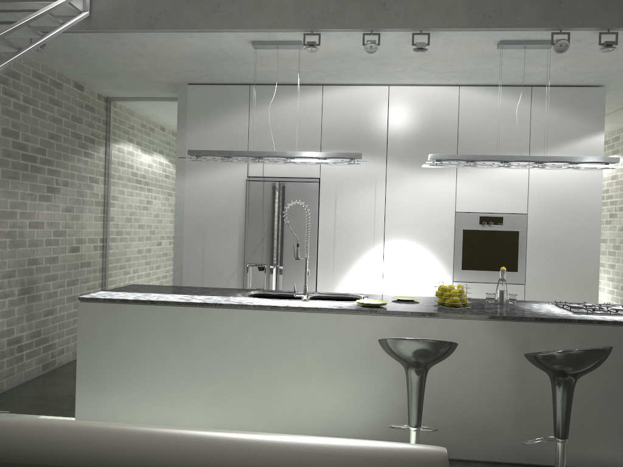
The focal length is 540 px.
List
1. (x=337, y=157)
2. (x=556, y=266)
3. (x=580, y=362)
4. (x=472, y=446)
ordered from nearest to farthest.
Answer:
(x=580, y=362), (x=472, y=446), (x=337, y=157), (x=556, y=266)

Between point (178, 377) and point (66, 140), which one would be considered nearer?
point (178, 377)

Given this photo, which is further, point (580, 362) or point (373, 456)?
point (580, 362)

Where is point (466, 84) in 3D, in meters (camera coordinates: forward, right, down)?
(5.39, 1.55, -1.49)

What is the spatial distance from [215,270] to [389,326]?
101 inches

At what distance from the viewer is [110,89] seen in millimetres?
6025

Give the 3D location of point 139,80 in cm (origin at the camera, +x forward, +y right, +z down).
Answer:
(563, -179, -160)

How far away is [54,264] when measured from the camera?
5.43 meters

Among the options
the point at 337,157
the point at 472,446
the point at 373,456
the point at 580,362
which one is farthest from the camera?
the point at 337,157

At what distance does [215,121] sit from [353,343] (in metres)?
3.06

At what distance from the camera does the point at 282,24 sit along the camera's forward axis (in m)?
4.05

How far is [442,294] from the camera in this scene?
152 inches

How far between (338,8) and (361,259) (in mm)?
2461

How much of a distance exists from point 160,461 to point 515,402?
7.99 ft

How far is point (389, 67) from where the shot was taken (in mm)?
4908

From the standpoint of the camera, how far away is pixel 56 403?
14.6 feet

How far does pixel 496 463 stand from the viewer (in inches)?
140

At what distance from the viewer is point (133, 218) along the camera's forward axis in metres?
6.40

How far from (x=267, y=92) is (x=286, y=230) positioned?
144 cm

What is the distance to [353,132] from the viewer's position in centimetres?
550

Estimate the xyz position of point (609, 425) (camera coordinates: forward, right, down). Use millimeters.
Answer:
(3467, 1914, 1234)

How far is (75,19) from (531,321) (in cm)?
388

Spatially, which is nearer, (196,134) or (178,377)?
(178,377)
